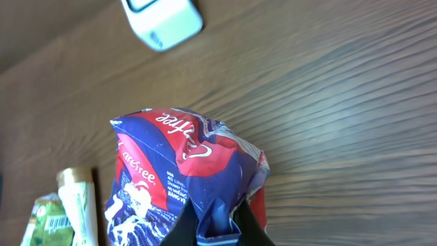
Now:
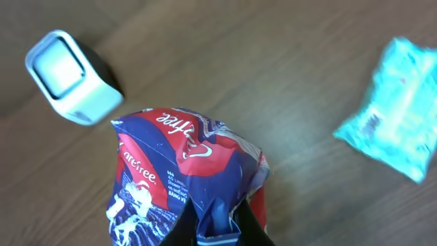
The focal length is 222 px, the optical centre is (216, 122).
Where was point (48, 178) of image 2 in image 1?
[111, 96]
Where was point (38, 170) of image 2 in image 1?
[103, 85]
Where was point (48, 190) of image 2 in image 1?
[109, 107]
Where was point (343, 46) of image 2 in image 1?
out of view
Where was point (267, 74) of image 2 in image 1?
[407, 35]
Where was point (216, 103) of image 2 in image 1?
[318, 58]
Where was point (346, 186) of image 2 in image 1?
out of view
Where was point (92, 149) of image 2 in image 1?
[158, 78]
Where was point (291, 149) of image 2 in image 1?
[411, 143]
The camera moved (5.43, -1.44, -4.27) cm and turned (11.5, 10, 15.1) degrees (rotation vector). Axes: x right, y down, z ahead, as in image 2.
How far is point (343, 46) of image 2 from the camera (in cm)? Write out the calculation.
Match in image 1: out of view, so can't triangulate
Depth by eye ≈ 27.7 cm
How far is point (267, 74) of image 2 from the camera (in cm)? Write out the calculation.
Match in image 1: (407, 35)
Lens distortion: small
Corrected for the turn = (407, 35) rotated by (-11.5, -10, -15.1) degrees = (320, 56)
Disparity in x = 320 − 267 = 53 px
Pixels from centre = 320 − 216 = 104 px
Depth = (focal length × move right − pixels from centre × move ahead) ÷ disparity = (222 × 5.43 − 104 × (-4.27)) ÷ 53 = (1205.46 − (-444.08)) ÷ 53 = 1649.54 ÷ 53 = 31.1 cm
